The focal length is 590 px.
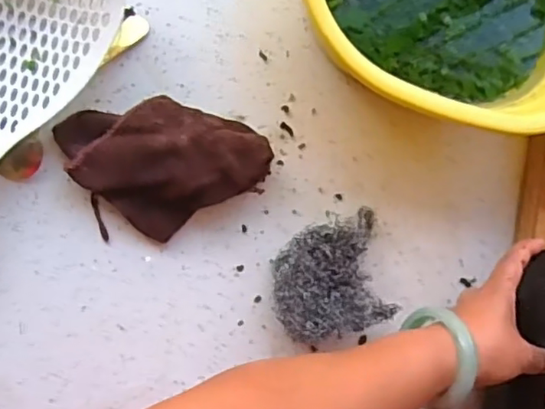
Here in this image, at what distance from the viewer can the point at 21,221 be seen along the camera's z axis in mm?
417

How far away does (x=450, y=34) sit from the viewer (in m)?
0.480

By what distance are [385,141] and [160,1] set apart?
0.215 metres

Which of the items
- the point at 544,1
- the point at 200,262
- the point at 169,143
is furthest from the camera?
the point at 544,1

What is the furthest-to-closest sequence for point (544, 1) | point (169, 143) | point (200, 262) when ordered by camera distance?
point (544, 1), point (200, 262), point (169, 143)

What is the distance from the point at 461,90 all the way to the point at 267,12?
0.163 metres

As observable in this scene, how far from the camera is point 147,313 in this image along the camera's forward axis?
437 millimetres

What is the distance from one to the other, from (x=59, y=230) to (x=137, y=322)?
0.090 m

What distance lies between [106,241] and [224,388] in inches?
8.14

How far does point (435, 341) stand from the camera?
1.200ft

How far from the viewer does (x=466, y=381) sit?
0.372 meters

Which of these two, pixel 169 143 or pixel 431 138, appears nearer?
pixel 169 143

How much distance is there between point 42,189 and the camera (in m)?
0.420

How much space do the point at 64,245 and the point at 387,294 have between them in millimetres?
272

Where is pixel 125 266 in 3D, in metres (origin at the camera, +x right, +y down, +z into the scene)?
(-0.111, 0.047, 0.435)

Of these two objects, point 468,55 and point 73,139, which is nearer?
point 73,139

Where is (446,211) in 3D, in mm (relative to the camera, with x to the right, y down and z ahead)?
(147, 7, 527)

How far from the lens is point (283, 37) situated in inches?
19.13

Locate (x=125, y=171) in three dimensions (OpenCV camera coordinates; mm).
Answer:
(-104, -23, 410)

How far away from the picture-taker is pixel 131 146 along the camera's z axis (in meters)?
0.408

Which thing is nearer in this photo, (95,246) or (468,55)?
(95,246)

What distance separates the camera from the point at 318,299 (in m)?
0.445

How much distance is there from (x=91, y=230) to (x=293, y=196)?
0.161m
